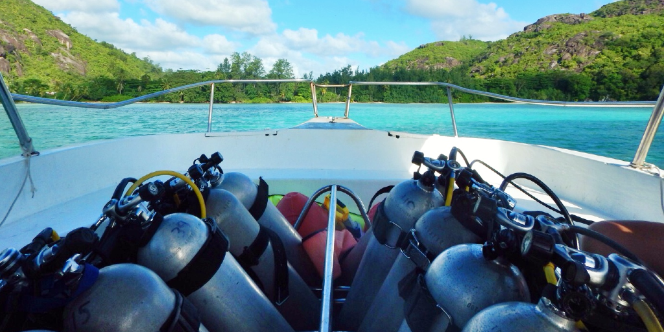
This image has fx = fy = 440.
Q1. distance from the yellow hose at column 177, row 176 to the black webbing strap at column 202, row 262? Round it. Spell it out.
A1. Thirty-one centimetres.

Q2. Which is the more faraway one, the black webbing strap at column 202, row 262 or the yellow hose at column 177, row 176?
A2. The yellow hose.

